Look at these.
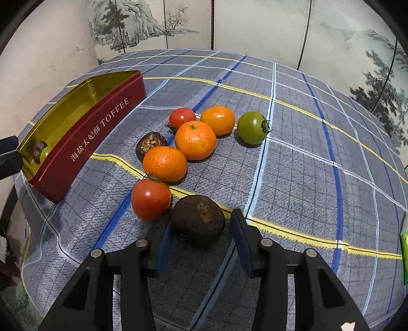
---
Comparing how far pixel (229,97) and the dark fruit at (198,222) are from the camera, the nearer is the dark fruit at (198,222).
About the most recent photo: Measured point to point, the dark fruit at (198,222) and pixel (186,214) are 0.9 centimetres apart.
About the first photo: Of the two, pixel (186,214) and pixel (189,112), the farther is pixel (189,112).
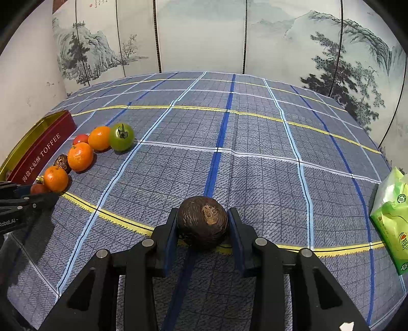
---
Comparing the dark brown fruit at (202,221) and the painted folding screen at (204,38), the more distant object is the painted folding screen.
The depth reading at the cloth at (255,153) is 17.7 centimetres.
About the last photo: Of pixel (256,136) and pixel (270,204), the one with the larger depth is pixel (256,136).
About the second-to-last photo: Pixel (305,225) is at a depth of 11.6 centimetres.
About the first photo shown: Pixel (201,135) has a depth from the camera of 13.8 centimetres.
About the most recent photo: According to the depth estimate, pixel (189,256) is 10.3 centimetres from the camera.
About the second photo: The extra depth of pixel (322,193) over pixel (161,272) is 7.3 centimetres.
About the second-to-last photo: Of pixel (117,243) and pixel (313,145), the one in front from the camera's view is pixel (117,243).
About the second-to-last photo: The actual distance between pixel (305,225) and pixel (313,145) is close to 11.8 centimetres.
